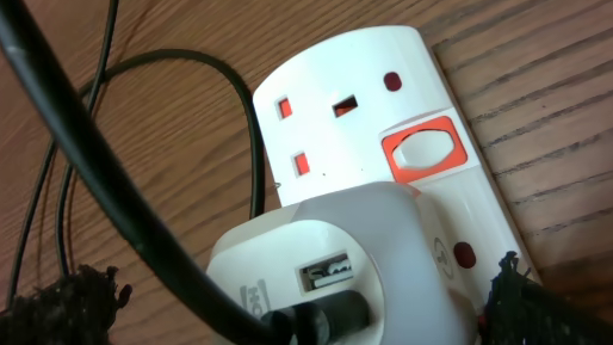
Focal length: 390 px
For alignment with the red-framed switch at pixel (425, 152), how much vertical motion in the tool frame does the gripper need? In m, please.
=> Up by 0.023 metres.
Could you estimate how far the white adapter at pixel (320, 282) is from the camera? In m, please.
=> 0.088 metres.
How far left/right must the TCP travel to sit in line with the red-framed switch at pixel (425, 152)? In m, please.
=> Right by 0.035 metres.
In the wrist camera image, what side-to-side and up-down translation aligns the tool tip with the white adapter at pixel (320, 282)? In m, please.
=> Right by 0.004 metres, then up by 0.006 metres.
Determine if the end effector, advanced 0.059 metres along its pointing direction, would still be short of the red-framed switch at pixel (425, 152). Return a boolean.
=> False
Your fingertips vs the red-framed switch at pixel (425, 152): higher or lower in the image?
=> Lower.
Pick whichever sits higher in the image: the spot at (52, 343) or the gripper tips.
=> The gripper tips.
